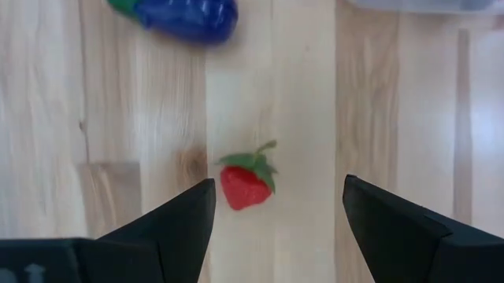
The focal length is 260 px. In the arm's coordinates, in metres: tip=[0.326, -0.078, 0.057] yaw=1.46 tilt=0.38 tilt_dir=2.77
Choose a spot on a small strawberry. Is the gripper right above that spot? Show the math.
Small strawberry: pixel (246, 181)
Where the gripper would land: (266, 178)
Gap right in the image ≈ -0.012 m
Gap up in the image ≈ -0.001 m
Image right, in the arm's axes = (cos(yaw), sin(yaw)) = (cos(1.46), sin(1.46)) = (0.111, 0.994)
Image up, in the arm's axes = (-sin(yaw), cos(yaw)) = (-0.994, 0.111)
Move = gap right × image right + gap up × image up = -0.012 × (0.111, 0.994) + (-0.001) × (-0.994, 0.111) = (0.000, -0.012) m
Goal = tip + move = (0.326, -0.078) + (0.000, -0.012) = (0.326, -0.090) m
Length of the move = √(0.000² + (-0.012)²) = 0.012 m
Lined up (within 0.02 m)? 0.012 < 0.02, so yes
